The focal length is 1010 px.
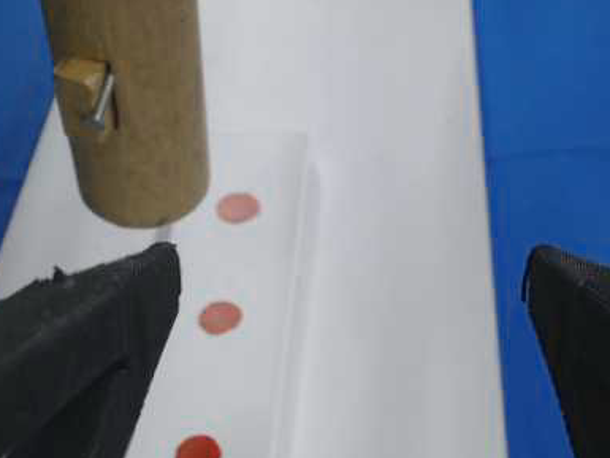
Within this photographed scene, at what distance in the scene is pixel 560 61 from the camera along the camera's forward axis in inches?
20.12

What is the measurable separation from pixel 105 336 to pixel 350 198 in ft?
1.08

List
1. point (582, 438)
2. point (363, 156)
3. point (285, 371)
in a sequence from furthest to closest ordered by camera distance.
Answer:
point (363, 156)
point (285, 371)
point (582, 438)

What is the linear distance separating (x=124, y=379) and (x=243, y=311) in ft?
0.81

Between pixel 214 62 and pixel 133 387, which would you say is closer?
pixel 133 387

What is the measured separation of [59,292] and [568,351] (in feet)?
0.23

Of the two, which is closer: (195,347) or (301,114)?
(195,347)

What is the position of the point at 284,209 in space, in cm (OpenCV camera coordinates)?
(-0.9, -0.8, 42.9)

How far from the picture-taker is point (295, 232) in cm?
42.0

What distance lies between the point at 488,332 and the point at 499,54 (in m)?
0.18

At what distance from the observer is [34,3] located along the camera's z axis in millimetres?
599

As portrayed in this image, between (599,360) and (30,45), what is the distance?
0.50 metres

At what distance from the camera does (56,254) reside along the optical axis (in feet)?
1.49

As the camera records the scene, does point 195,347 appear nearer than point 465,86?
Yes

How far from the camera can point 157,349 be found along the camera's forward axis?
0.521 feet

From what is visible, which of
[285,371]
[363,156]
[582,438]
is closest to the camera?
[582,438]

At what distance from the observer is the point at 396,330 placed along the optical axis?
403 mm

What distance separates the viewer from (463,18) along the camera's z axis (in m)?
0.54

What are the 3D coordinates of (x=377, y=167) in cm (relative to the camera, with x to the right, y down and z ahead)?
(3.4, -2.9, 47.0)

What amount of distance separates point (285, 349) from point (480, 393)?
0.07 metres

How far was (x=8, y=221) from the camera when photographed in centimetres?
47.4

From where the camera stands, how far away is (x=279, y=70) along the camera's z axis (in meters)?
0.53

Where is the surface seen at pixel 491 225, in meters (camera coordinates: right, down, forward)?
(0.082, -0.001, 0.439)
